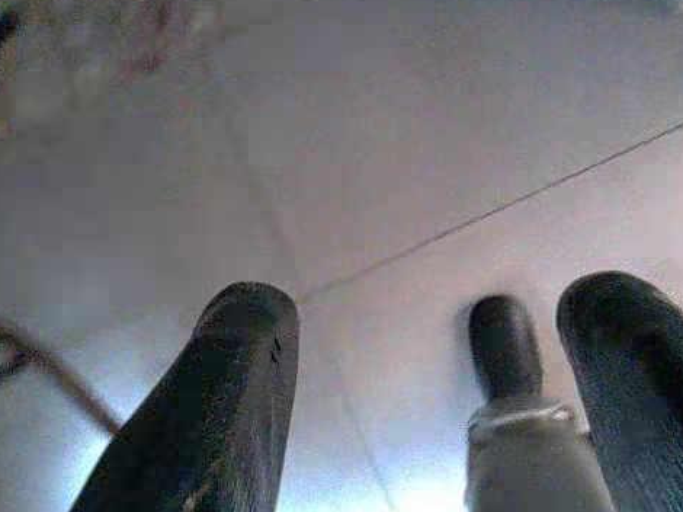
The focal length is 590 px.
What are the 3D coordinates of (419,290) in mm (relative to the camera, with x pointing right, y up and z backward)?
(85, -38, -643)

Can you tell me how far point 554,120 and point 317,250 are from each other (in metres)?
0.294

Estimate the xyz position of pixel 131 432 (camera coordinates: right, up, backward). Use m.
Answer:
(-0.023, -0.019, -0.065)

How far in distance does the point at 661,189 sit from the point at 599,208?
0.065 meters

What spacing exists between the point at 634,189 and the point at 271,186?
39.9 centimetres

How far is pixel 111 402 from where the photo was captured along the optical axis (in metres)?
0.762

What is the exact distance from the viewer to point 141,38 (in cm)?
75.7

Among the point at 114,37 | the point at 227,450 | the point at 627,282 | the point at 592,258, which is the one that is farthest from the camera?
the point at 114,37

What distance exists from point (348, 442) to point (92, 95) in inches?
21.17

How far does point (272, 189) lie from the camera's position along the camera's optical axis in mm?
696

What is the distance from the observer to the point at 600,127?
601 mm

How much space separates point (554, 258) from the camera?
23.94 inches

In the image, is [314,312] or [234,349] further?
[314,312]

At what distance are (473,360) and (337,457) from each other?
19.2 centimetres

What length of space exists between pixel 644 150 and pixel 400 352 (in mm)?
335

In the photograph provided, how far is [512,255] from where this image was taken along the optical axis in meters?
0.619

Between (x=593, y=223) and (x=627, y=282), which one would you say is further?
(x=593, y=223)

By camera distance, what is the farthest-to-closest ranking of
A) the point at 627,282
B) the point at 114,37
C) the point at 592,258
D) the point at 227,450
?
1. the point at 114,37
2. the point at 592,258
3. the point at 627,282
4. the point at 227,450

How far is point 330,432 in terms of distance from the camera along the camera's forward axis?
26.31 inches

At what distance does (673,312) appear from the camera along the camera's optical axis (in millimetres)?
81

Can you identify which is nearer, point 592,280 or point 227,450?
point 227,450

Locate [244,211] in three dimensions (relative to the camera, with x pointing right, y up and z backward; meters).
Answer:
(-0.112, 0.051, -0.706)

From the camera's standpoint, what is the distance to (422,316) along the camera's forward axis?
2.105 feet
